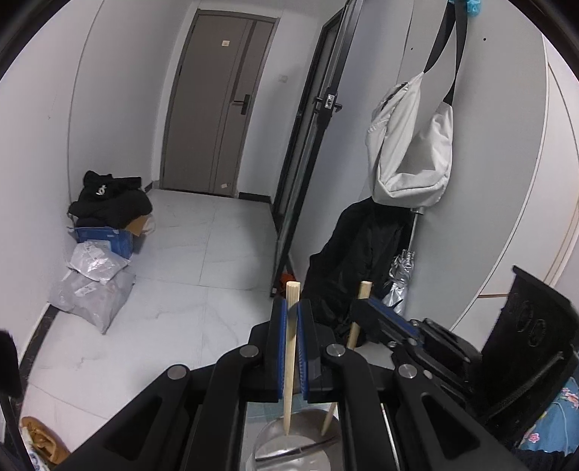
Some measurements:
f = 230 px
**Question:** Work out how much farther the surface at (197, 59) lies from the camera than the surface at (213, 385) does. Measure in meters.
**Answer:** 1.60 m

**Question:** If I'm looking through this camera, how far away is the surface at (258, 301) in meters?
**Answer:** 1.17 m

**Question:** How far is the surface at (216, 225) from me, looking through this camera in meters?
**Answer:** 1.80 m

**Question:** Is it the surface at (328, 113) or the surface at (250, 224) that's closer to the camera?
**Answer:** the surface at (328, 113)

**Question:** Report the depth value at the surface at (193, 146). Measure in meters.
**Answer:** 2.11 m

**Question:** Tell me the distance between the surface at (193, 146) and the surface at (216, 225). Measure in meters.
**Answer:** 0.98 m

